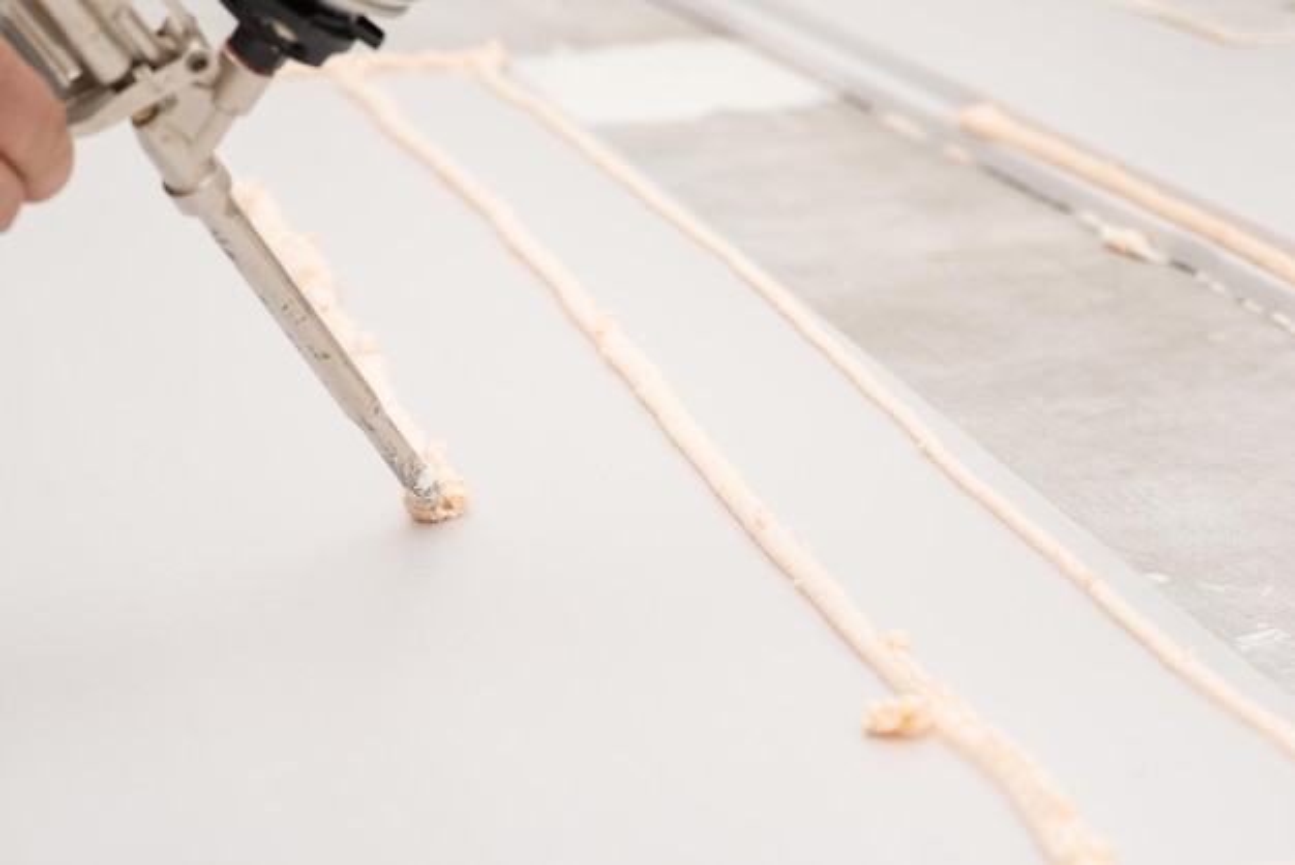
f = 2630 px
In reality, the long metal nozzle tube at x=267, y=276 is 1.4 cm wide.
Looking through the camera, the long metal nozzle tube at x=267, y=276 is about 100.6 cm away.
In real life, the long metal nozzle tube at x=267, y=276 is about 18.0 cm long.
